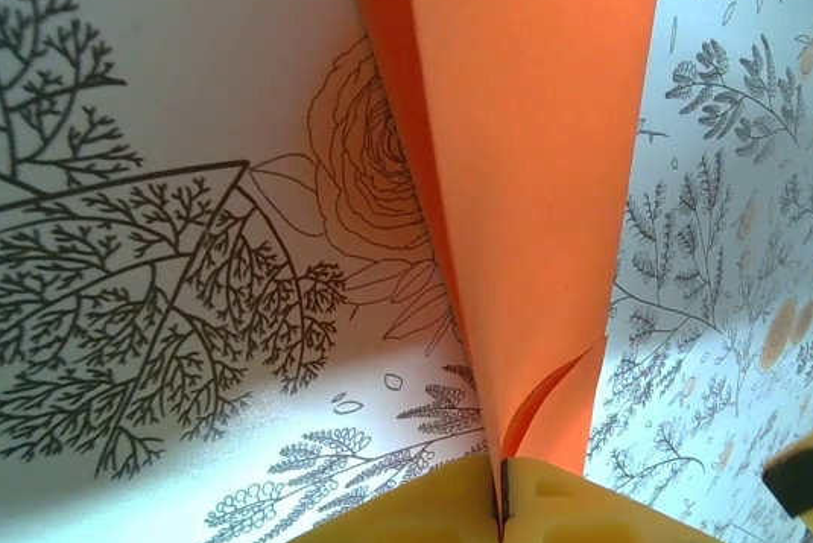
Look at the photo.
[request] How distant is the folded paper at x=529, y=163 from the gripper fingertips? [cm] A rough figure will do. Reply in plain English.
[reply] Estimated at 6 cm.
